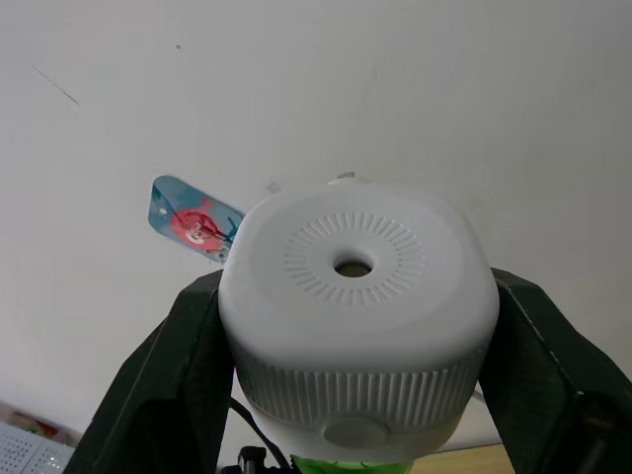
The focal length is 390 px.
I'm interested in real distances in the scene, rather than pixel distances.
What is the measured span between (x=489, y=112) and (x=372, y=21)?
85 millimetres

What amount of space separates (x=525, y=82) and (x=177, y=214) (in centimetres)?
28.5

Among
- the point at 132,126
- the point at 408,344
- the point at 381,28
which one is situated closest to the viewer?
the point at 408,344

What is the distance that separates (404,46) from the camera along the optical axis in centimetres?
21.4

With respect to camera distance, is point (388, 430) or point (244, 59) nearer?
point (388, 430)

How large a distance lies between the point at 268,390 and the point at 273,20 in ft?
0.703

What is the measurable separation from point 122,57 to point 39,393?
34.41 inches

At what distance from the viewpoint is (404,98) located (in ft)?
0.764

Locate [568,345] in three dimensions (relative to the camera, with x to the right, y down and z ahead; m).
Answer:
(0.042, 0.018, 0.063)

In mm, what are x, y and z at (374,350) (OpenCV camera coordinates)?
(10, 20, 66)

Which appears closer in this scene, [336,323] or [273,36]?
[336,323]

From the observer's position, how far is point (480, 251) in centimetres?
8.2

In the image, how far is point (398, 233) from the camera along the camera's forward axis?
8.6 cm

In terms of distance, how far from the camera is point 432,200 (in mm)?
92

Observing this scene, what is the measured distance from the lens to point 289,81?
243 millimetres

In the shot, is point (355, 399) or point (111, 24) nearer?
point (355, 399)

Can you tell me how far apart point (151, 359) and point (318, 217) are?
0.152 ft

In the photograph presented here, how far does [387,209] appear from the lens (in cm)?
9.0

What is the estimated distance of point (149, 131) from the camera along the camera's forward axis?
293 millimetres

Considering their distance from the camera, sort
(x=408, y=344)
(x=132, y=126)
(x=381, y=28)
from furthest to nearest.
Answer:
(x=132, y=126), (x=381, y=28), (x=408, y=344)

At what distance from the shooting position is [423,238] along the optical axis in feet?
0.272

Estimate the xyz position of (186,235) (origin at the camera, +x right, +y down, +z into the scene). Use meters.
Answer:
(-0.122, 0.002, 0.365)
